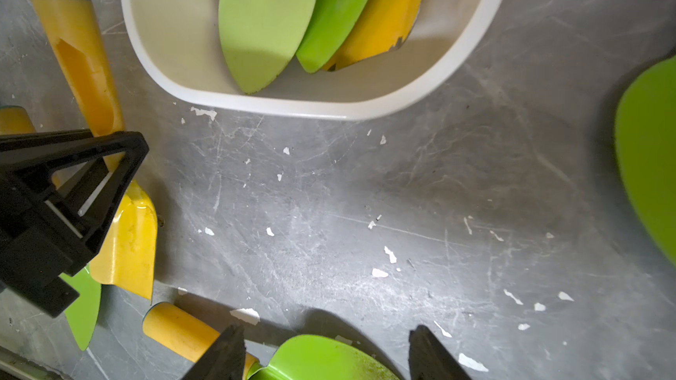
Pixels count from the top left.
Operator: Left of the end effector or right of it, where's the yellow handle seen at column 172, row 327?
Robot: Left.
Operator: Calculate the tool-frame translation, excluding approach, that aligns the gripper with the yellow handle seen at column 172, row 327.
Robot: Move the gripper 0.108 meters left and 0.083 meters down.
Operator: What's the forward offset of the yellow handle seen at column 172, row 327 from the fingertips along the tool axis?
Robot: Around 0.067 meters forward.
